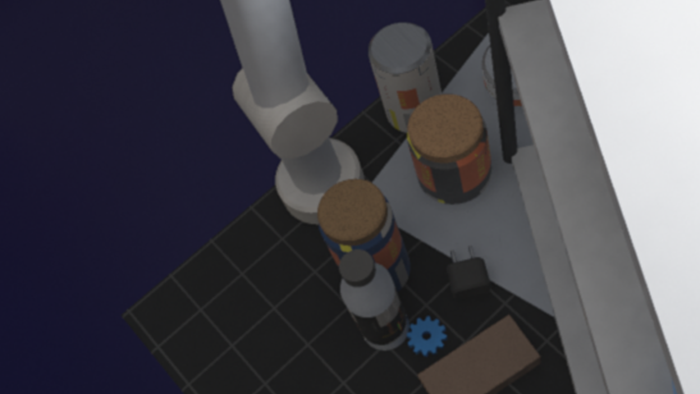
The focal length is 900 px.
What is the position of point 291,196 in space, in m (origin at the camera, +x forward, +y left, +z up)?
(0.964, 0.062, 0.001)

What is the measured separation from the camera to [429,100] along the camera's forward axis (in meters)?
0.91

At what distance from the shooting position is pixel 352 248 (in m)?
0.82

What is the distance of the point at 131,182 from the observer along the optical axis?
183.5cm

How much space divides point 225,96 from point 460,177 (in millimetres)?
1072

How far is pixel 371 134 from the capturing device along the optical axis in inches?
40.32

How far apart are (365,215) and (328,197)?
41 mm

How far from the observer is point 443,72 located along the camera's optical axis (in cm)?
104.6

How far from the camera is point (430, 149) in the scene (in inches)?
34.67

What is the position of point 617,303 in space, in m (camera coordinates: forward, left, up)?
(0.618, -0.185, -0.074)

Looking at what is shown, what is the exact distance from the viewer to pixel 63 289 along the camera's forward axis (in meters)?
1.75

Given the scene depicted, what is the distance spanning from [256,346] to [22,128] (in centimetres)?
122.7

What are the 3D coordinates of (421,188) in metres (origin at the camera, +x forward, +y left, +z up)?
(0.970, -0.077, 0.009)

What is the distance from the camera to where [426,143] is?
2.901 ft

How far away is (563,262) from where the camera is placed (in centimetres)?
88.7
